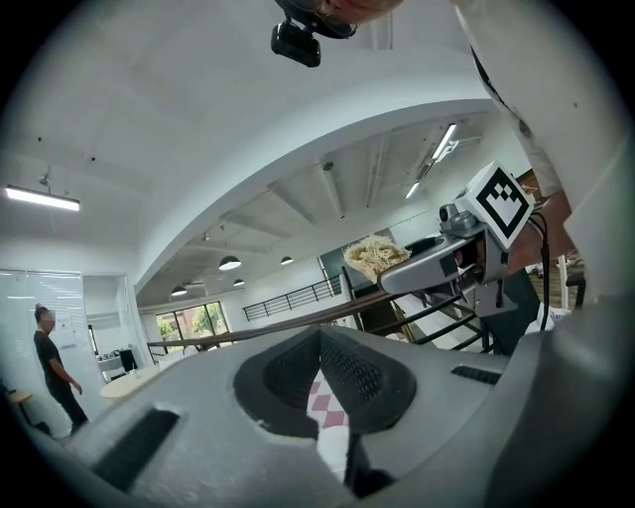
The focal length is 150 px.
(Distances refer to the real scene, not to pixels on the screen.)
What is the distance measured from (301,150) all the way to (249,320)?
365.26 inches

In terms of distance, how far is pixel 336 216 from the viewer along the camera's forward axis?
277.93 inches

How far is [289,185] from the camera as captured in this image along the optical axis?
382.4cm

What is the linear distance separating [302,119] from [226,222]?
383.7 cm

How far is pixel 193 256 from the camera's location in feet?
15.395

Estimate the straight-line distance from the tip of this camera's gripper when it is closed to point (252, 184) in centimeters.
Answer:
136.6

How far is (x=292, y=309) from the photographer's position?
7.403 m

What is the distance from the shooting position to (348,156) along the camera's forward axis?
10.709 feet

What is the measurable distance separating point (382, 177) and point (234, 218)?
493.6 cm

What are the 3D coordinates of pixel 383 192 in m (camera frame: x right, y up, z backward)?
(2.823, 2.523, -5.880)

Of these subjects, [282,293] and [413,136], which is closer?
[413,136]

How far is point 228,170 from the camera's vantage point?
117.4cm

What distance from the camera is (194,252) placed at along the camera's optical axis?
4.508 m

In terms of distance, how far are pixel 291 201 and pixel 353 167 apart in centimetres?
217.0

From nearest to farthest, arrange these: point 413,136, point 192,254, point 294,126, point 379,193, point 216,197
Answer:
point 294,126, point 216,197, point 413,136, point 192,254, point 379,193

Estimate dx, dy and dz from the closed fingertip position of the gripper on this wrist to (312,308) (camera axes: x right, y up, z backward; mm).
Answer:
(-286, -2766, -7075)

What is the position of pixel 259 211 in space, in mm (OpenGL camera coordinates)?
(-1814, 1247, -4419)

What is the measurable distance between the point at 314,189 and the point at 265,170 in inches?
141.10

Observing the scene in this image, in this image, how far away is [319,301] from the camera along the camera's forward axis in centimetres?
715.9

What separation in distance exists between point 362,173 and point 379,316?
17.212 feet

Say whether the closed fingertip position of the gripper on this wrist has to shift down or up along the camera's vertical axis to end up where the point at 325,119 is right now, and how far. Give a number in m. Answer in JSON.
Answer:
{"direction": "up", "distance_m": 1.101}

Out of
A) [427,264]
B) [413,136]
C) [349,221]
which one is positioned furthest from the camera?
[349,221]

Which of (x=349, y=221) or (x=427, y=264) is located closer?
(x=427, y=264)

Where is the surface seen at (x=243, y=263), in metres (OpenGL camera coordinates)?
(-3.973, -0.633, -7.547)

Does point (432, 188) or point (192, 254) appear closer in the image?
point (192, 254)

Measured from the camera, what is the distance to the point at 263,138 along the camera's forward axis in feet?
3.619

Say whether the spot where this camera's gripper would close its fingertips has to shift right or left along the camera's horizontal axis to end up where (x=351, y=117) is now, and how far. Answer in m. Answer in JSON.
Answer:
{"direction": "right", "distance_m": 0.253}
